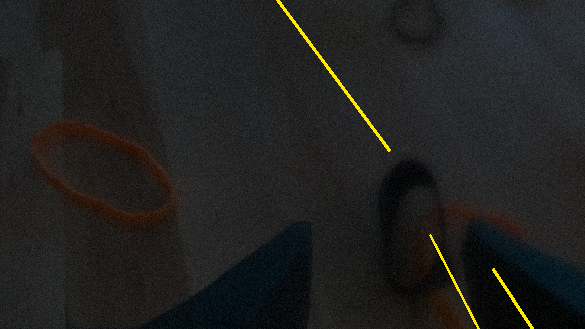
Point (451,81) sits 23 cm from the camera.
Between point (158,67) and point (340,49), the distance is 10 cm.
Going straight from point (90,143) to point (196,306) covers 17 cm.
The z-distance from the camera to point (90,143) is 22 cm.
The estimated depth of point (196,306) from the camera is 6 cm.
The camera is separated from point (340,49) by 25 cm.
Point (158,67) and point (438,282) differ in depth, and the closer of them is point (438,282).
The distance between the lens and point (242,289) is 7 cm.
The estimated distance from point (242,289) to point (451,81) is 20 cm.
